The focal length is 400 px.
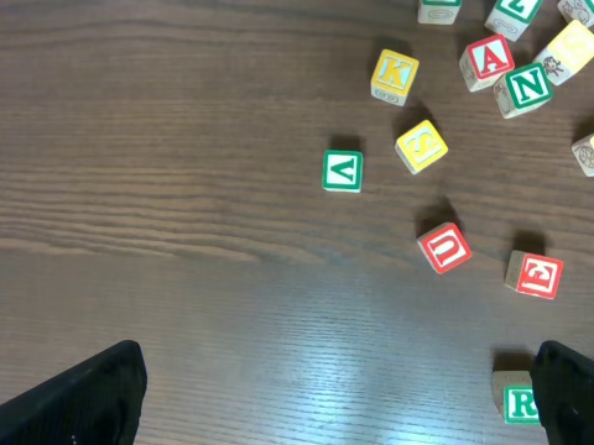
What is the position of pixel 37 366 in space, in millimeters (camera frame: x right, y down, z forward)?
(-244, 136, 401)

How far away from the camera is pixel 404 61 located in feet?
1.002

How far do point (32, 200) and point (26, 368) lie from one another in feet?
0.524

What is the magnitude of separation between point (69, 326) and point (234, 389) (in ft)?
0.549

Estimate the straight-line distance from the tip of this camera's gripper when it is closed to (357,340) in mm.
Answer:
262

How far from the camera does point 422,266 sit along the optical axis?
0.333 m

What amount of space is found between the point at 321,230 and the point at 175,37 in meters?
0.220

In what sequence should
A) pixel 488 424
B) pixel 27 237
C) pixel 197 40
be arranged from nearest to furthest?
pixel 488 424 < pixel 197 40 < pixel 27 237

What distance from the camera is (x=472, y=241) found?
0.326 meters

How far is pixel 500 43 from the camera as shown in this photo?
0.292m

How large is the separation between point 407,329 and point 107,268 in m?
0.278

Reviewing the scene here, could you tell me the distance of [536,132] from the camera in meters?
0.315

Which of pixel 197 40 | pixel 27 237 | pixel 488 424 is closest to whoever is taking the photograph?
pixel 488 424

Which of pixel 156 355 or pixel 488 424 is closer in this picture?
pixel 488 424

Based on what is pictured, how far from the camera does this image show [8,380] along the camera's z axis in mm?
407

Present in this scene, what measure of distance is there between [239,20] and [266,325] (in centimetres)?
27.2

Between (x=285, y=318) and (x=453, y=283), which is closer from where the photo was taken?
(x=453, y=283)

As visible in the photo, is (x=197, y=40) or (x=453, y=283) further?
(x=197, y=40)

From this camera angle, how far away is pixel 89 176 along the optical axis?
39.0 centimetres

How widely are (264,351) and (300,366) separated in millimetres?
34

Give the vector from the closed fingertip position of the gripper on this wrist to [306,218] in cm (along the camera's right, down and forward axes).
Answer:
(0.1, -3.8, 25.7)

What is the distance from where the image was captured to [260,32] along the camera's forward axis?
35.9cm

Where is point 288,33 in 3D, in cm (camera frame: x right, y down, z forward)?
(-0.6, -16.6, 35.4)

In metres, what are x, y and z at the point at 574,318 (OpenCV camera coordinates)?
(0.230, 0.080, 0.310)

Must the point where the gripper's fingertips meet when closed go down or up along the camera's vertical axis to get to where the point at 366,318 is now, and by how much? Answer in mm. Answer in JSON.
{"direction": "down", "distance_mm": 49}

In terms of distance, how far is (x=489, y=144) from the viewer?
32.3 centimetres

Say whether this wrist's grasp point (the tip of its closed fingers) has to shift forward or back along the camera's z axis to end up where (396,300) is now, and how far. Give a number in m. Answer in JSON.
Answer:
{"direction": "forward", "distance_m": 0.243}
